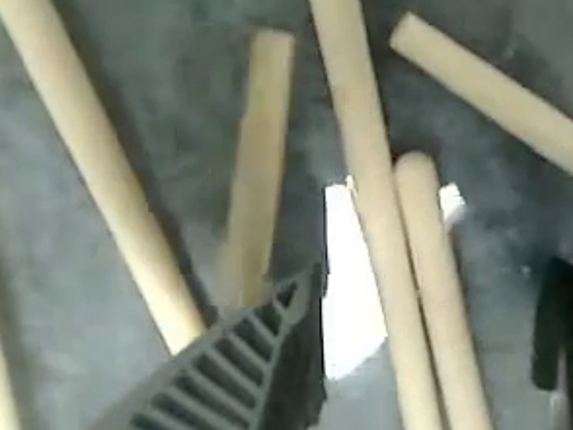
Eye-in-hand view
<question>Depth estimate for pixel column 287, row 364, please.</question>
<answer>0.109 meters</answer>
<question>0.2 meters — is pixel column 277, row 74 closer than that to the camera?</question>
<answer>yes</answer>
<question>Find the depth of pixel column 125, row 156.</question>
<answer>0.118 meters</answer>
